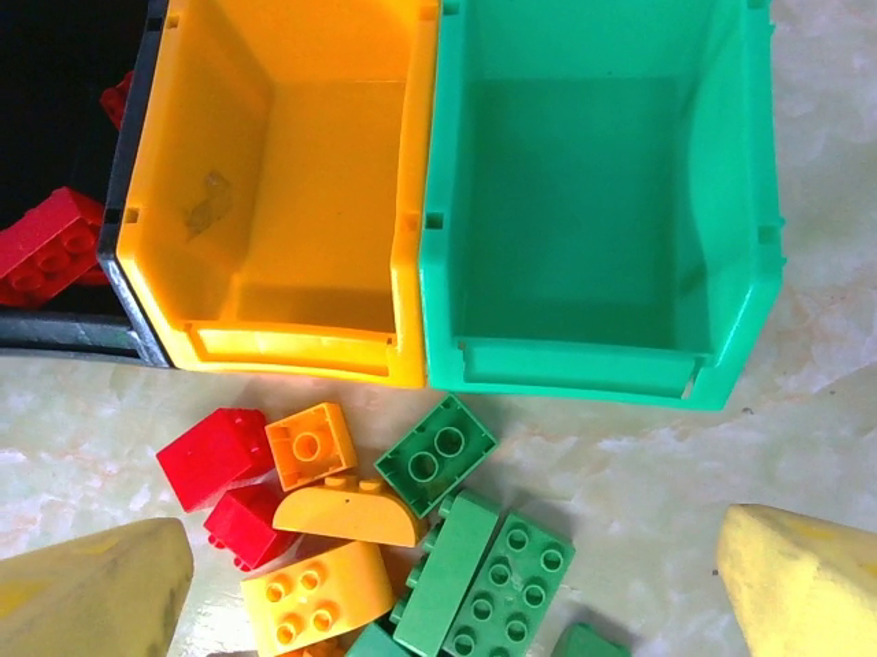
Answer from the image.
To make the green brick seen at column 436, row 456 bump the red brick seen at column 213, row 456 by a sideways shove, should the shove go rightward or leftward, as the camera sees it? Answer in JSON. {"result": "leftward"}
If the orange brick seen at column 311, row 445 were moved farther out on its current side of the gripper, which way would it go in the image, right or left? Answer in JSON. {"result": "left"}
